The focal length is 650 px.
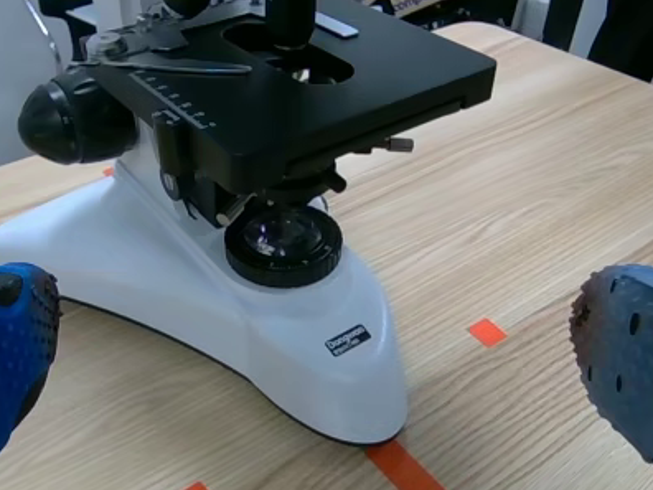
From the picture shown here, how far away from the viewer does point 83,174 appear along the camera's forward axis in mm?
555

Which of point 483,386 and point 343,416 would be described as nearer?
point 343,416

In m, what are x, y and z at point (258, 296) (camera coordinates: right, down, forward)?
(-0.036, 0.027, 0.339)

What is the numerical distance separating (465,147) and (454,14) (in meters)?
1.816

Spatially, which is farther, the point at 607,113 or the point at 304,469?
the point at 607,113

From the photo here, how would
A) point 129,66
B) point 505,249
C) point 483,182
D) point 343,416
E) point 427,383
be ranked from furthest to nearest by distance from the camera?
point 483,182 → point 505,249 → point 427,383 → point 343,416 → point 129,66

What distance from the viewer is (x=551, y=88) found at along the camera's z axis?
71.2 cm

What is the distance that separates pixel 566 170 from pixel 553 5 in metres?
1.689

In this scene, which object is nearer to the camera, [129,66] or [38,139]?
[129,66]

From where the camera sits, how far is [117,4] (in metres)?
0.337

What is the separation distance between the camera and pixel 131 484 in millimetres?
322

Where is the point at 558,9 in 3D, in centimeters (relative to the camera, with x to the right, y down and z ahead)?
(66.7, -68.2, 201.0)

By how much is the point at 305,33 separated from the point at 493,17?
2173mm

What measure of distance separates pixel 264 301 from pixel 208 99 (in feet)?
0.388

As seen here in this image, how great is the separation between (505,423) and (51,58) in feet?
4.734

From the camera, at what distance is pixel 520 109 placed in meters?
0.671

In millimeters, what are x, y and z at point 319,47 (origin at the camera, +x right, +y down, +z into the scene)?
(-4, -89, 301)

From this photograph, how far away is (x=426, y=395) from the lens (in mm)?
381

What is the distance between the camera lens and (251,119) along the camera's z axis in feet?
0.812

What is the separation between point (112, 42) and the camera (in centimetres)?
28.6

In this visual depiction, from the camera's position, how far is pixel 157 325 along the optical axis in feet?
1.244

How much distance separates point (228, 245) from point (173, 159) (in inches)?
4.11

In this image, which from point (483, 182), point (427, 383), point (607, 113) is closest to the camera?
point (427, 383)
